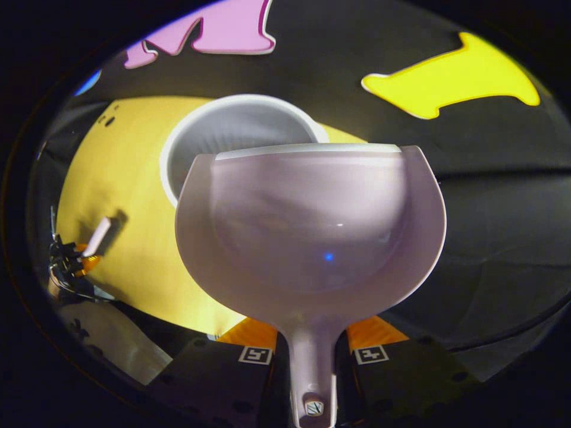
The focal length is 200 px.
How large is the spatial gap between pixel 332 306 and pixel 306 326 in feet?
0.095

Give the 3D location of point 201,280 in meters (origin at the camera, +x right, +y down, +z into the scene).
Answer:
(-0.059, 0.051, 0.116)

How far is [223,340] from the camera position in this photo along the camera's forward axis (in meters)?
0.080

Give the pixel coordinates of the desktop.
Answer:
[135, 238]

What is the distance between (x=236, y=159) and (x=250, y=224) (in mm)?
70

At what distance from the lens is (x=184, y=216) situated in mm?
140

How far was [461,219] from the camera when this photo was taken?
337mm

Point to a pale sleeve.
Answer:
[111, 345]

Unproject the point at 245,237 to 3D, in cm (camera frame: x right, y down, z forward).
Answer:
(-3.6, 2.3, 16.3)

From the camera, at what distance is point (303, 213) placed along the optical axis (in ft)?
0.521

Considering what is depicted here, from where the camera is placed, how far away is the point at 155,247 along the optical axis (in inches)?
13.26

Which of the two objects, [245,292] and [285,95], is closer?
[245,292]

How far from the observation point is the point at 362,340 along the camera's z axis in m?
0.074

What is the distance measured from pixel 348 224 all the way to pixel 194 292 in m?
0.369

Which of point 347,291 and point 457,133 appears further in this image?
point 457,133

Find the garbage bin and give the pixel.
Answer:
(224, 128)

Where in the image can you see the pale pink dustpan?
(310, 232)

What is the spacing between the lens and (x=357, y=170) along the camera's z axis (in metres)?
0.148

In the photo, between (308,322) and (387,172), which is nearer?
(308,322)

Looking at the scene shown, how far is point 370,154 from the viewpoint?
0.472 ft

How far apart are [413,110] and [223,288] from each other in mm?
386

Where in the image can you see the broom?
(97,236)
